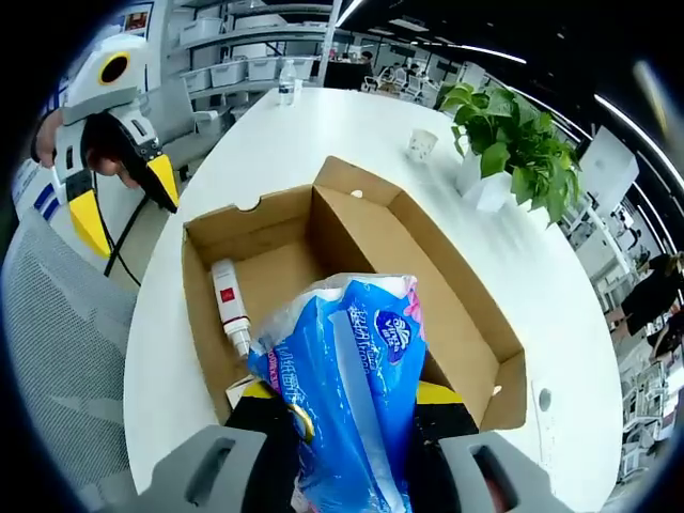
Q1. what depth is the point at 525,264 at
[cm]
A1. 39.6

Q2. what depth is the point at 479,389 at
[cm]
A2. 16.3

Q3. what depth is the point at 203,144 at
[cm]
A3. 108.6

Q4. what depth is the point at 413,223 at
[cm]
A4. 32.1

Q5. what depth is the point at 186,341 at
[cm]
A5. 19.7

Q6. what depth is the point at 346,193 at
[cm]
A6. 27.7

